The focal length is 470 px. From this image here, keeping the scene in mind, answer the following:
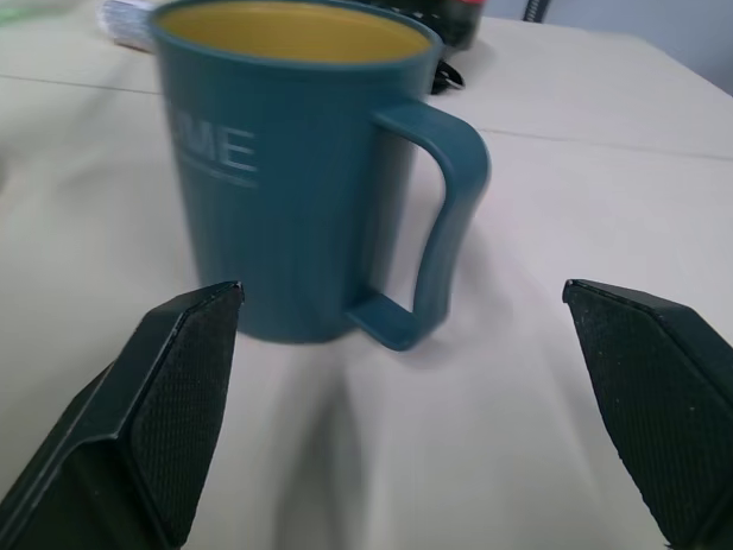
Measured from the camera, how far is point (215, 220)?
14.0cm

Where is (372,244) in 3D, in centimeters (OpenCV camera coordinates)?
(0.2, -1.0, 14.8)

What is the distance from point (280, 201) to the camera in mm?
129

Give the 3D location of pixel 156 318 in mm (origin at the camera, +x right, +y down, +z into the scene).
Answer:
(-33, 7, 72)

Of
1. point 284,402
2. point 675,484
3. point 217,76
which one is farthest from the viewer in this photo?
point 284,402

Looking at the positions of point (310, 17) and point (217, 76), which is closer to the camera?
point (217, 76)

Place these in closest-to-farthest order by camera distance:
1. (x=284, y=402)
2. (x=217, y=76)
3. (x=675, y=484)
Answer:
(x=675, y=484), (x=217, y=76), (x=284, y=402)

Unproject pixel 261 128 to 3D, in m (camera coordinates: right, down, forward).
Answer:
(-0.026, -0.036, 0.115)

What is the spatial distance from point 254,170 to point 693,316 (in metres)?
0.10

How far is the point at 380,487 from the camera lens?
13.4cm

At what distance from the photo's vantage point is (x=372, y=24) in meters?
0.16

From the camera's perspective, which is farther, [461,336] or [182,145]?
[461,336]

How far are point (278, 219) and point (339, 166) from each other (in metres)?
0.02

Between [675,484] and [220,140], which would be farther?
[220,140]

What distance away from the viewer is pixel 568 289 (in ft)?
0.34

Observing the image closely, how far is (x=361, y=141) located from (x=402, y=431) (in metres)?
0.09

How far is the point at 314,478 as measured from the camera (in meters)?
0.13

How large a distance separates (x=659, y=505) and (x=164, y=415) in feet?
0.24

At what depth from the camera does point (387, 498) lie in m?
0.13

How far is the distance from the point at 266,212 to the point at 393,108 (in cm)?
4.5

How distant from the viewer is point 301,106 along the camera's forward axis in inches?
4.39

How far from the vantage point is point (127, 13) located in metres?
0.35
